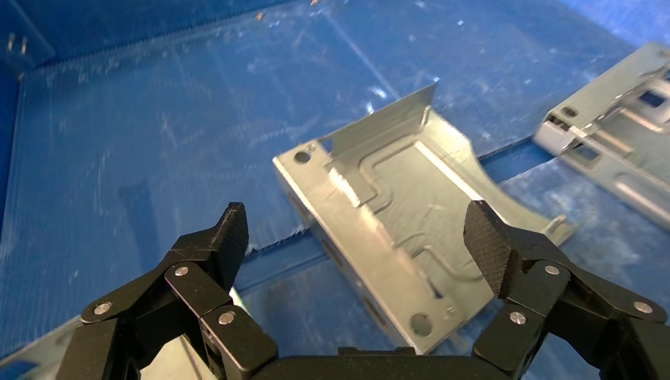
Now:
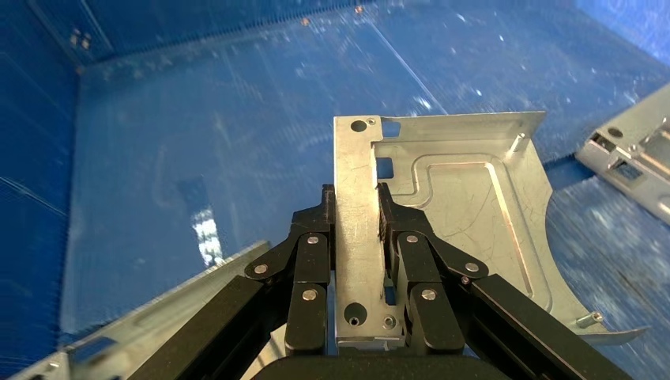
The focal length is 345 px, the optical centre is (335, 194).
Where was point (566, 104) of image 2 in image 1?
[525, 85]
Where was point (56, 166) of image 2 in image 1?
out of view
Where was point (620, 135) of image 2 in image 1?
[575, 114]
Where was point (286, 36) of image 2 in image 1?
[239, 32]
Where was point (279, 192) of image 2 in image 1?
[225, 193]
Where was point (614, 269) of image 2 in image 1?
[572, 253]
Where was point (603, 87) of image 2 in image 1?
[562, 67]
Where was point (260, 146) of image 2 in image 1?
[207, 146]
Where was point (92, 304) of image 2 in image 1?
[19, 324]
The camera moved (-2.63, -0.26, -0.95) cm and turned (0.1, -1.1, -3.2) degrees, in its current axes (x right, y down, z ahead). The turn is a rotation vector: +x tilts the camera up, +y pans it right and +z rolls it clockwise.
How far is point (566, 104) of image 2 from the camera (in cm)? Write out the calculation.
Same point in image 1: (525, 85)
Lens distortion: small
Without the rotation = (525, 85) rotated by (-0.1, 1.1, 3.2) degrees = (539, 96)
Shift in x = 539 - 566 = -27 px
Pixels from centre = 539 - 335 = 204 px
Depth = (focal length · move right - pixels from centre · move ahead) / shift = (345 · (-2.63) - 204 · (-0.95)) / (-27) = (-907.35 - (-193.8)) / (-27) = -713.55 / (-27) = 26.4 cm
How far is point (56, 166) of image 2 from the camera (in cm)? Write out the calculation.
Same point in image 1: out of view, so can't triangulate
Depth by eye ≈ 22.0 cm
